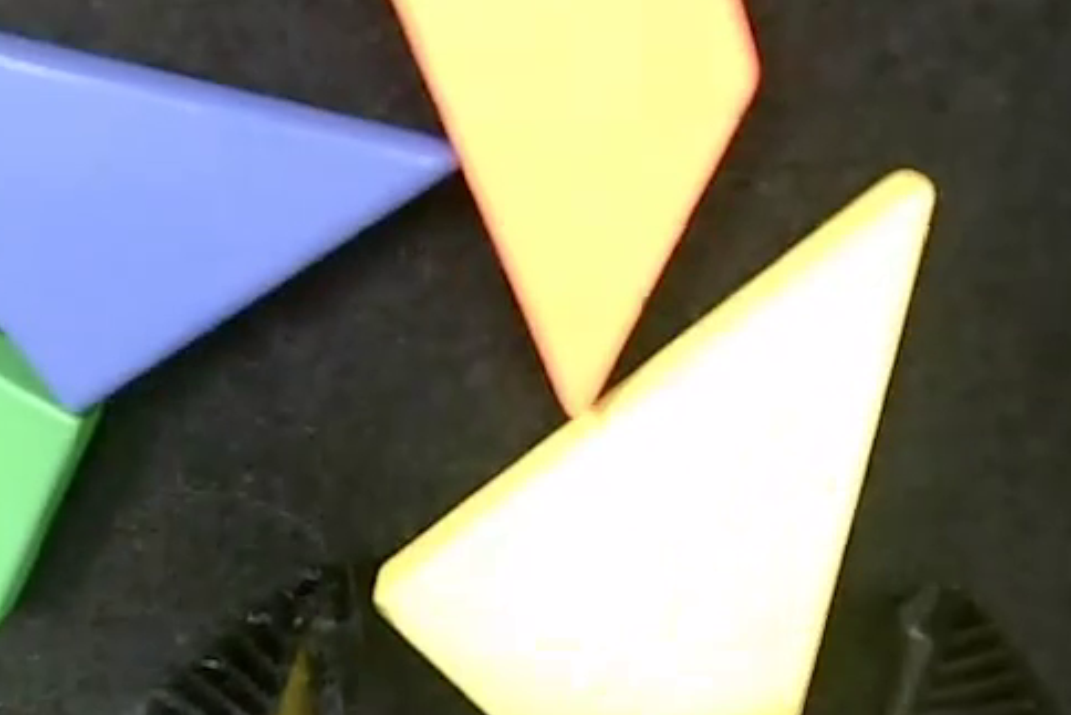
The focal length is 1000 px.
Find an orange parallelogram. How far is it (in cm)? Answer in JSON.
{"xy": [574, 98], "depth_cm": 9.2}
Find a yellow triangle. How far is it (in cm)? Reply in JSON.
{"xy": [673, 585], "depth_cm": 12.2}
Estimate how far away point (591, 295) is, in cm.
10.0
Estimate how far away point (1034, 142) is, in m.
0.099
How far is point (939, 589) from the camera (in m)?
0.118
